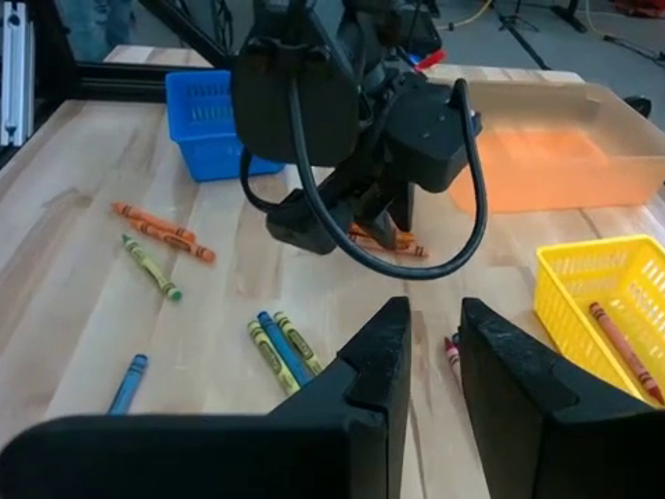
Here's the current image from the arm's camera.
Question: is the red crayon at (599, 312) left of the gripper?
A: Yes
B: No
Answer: B

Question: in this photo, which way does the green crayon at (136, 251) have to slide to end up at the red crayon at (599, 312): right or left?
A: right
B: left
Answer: A

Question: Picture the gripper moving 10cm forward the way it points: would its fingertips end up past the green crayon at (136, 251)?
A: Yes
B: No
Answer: B

